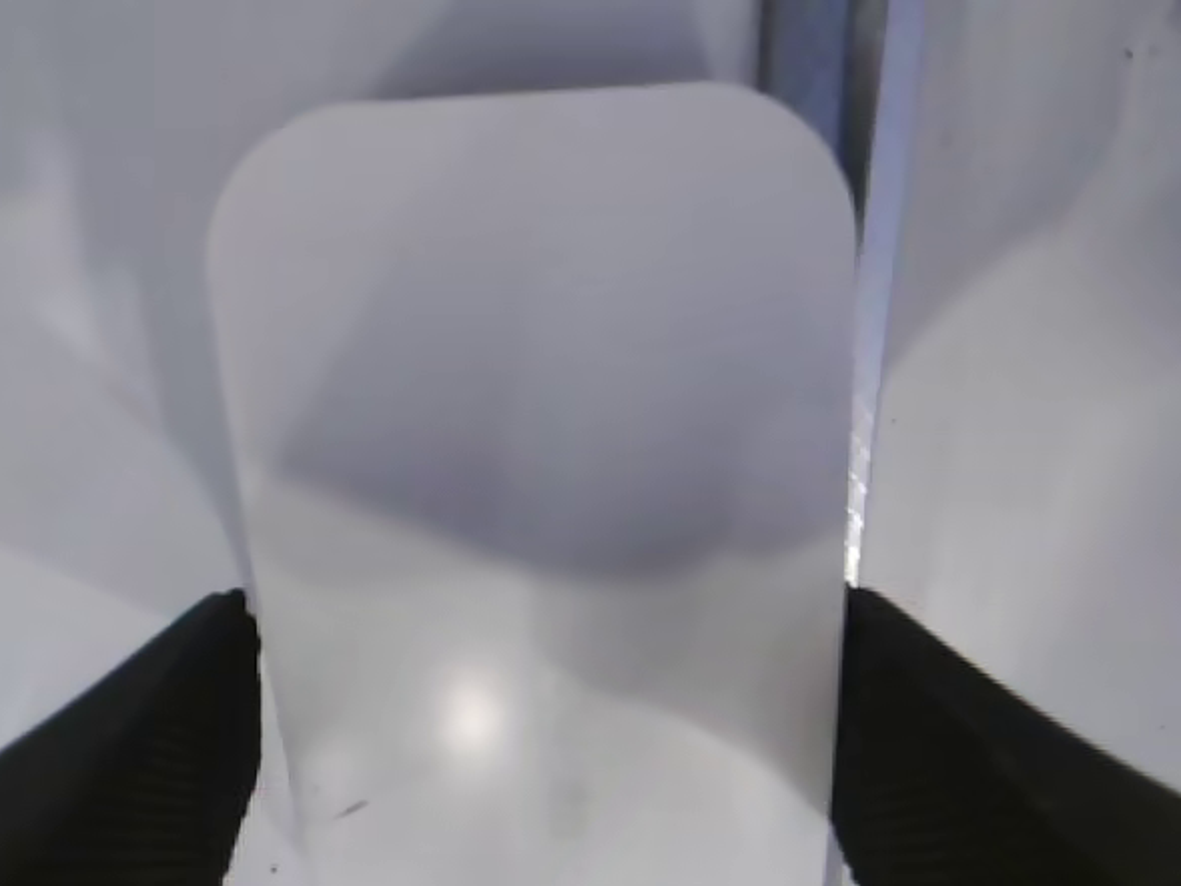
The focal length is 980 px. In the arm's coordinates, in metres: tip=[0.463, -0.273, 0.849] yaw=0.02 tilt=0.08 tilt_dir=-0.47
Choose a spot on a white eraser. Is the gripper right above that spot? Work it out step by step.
White eraser: at (540, 504)
Where the gripper would land: (534, 650)
Offset right in the picture ≈ 0.000 m
Offset up in the picture ≈ 0.027 m
Picture right, in the arm's axes = (cos(yaw), sin(yaw)) = (cos(0.02), sin(0.02)) = (1.000, 0.020)
Picture up, in the arm's axes = (-sin(yaw), cos(yaw)) = (-0.020, 1.000)
Move = offset right × picture right + offset up × picture up = 0.000 × (1.000, 0.020) + 0.027 × (-0.020, 1.000) = (-0.001, 0.027) m
Target = tip + move = (0.463, -0.273) + (-0.001, 0.027) = (0.462, -0.246) m
Distance to move = √((-0.001)² + 0.027²) = 0.027 m
Lined up (within 0.02 m)? 0.027 ≥ 0.02, so no
